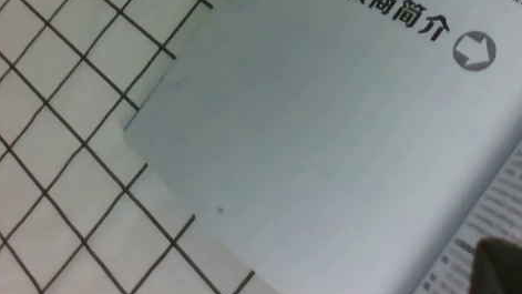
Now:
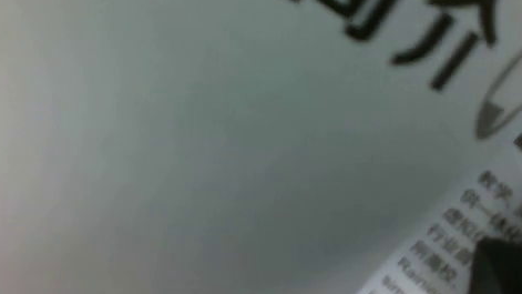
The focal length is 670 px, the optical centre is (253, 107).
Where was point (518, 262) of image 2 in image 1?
on the gripper
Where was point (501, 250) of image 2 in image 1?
on the gripper
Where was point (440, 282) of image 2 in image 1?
out of view
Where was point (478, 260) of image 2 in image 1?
on the gripper
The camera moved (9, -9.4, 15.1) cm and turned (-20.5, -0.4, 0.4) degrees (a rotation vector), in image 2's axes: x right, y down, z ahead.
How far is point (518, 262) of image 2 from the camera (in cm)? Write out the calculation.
Match in image 1: it moves with the camera, so can't triangulate
Depth ~ 10.4 cm
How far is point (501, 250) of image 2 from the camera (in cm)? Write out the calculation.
Match in image 1: it moves with the camera, so can't triangulate
Depth ~ 10.8 cm
